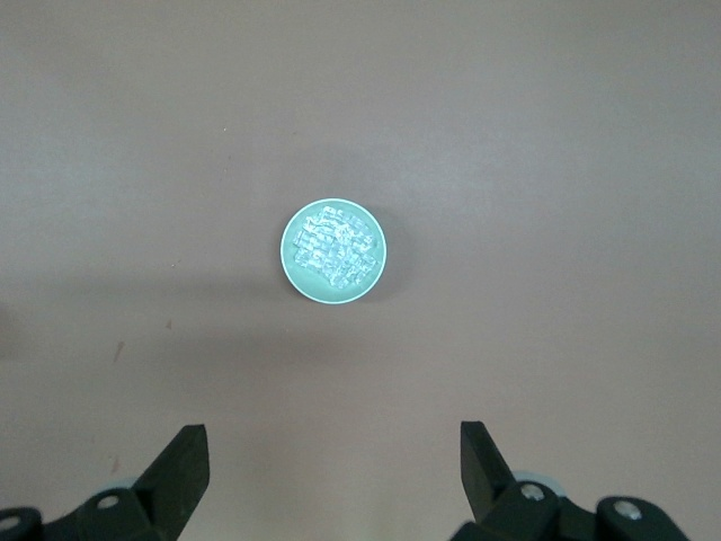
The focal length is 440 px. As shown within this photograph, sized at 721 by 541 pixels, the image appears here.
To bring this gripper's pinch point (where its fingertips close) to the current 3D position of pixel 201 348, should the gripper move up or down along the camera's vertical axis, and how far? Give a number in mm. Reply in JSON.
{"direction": "down", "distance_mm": 50}

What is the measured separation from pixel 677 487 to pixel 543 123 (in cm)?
58.1

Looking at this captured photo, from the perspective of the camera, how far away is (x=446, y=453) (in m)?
0.647

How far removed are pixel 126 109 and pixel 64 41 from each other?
0.116m

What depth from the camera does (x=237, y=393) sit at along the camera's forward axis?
63.4 centimetres

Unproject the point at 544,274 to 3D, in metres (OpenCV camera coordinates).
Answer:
(0.256, 0.003, 0.613)

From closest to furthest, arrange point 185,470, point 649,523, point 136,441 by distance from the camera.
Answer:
point 649,523 < point 185,470 < point 136,441

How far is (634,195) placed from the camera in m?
0.599

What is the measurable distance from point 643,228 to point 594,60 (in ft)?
0.784

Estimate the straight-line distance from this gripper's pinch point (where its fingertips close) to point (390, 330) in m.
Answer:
0.462

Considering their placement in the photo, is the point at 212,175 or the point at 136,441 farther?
the point at 136,441

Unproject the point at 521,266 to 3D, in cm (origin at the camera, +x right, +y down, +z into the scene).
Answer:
(22.2, -0.8, 61.2)

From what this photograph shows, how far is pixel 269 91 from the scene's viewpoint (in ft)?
1.907

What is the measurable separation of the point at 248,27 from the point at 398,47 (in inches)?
7.86

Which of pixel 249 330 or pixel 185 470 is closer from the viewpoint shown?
pixel 185 470

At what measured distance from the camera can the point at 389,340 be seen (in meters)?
0.624

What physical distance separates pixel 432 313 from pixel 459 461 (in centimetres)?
23.1

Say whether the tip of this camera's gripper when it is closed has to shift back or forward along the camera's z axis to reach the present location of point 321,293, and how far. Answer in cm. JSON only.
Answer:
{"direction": "forward", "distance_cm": 41.5}

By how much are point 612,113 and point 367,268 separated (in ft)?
1.290

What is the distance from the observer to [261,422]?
639 mm

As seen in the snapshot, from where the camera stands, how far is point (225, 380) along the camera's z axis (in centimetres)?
63.1

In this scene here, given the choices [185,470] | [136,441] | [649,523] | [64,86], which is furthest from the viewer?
[136,441]

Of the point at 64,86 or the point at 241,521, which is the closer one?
the point at 64,86

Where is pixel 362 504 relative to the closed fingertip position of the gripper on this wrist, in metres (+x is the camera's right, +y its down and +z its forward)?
(0.010, 0.292, 0.494)

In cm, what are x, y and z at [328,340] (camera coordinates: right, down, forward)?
(-4.9, 9.8, 62.4)

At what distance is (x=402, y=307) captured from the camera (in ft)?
2.028

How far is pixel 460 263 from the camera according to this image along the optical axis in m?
0.611
